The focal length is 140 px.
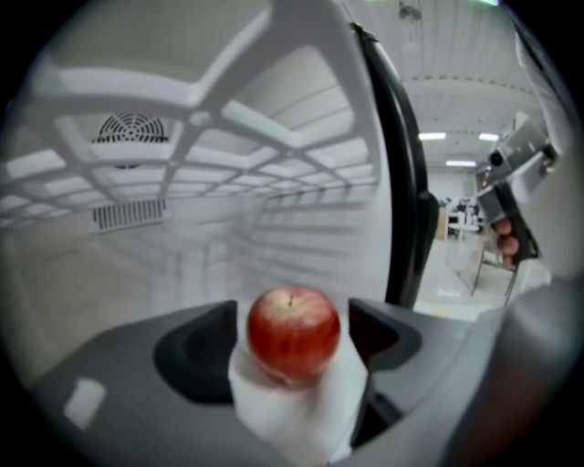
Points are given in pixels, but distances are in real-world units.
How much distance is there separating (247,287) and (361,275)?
179 mm

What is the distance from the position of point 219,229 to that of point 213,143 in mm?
128

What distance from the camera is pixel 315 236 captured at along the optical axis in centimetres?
16.5

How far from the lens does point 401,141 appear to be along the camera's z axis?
0.11 meters

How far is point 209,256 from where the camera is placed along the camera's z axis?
173 mm

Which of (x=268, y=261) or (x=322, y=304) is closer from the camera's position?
(x=322, y=304)

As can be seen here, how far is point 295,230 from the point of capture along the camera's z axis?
179mm

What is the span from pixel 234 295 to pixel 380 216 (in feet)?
0.75

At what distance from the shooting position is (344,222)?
0.14 m

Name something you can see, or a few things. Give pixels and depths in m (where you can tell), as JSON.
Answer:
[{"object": "fridge", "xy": [137, 228]}, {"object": "red apple", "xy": [293, 329], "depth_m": 0.077}]

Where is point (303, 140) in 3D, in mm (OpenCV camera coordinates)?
(4, -36, 47)

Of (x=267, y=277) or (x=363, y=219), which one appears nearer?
(x=363, y=219)

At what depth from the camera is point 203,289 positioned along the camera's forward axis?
0.16 metres

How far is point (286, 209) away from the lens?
0.597ft

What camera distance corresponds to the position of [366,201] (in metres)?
0.13

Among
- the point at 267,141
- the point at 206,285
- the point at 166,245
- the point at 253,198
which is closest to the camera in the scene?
the point at 267,141

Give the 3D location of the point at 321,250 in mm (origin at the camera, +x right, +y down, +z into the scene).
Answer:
(35, 20, 163)
